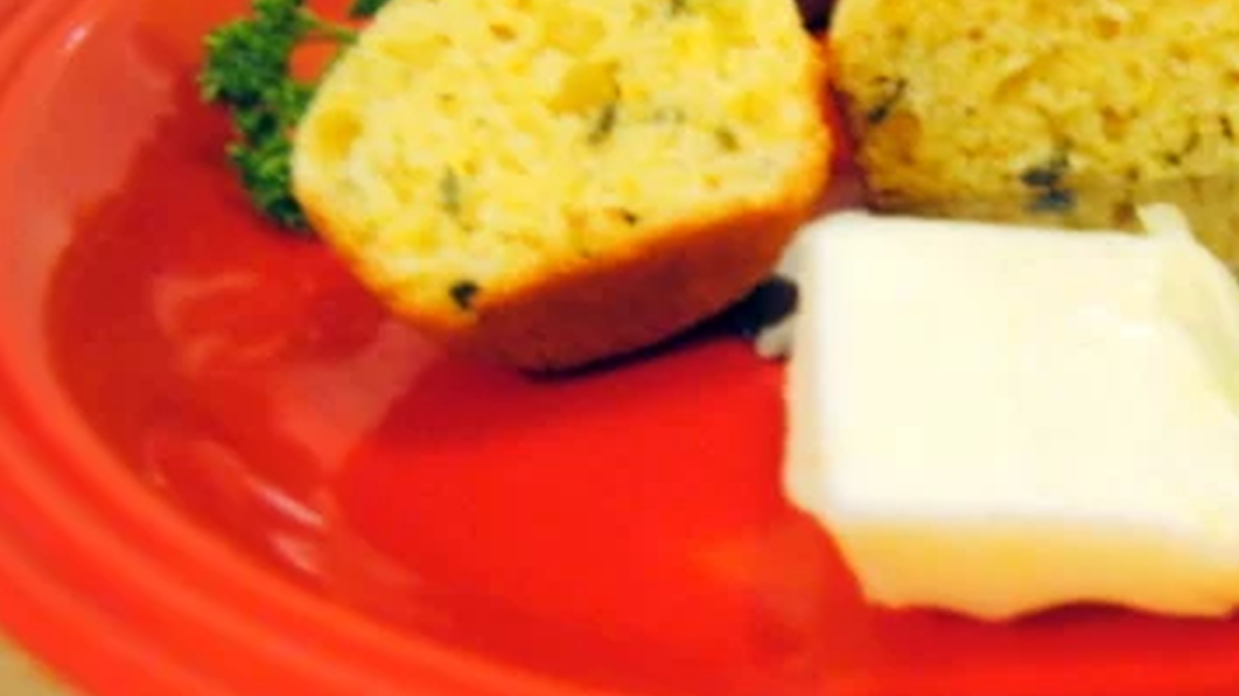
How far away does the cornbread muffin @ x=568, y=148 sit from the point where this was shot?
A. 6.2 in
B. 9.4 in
B

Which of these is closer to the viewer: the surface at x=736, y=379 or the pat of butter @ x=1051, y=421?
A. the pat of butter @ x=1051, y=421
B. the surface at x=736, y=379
A

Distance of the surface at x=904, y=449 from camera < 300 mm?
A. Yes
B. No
A

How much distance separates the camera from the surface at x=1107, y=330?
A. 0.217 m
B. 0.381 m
A

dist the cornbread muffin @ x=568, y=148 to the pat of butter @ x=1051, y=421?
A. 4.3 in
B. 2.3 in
B

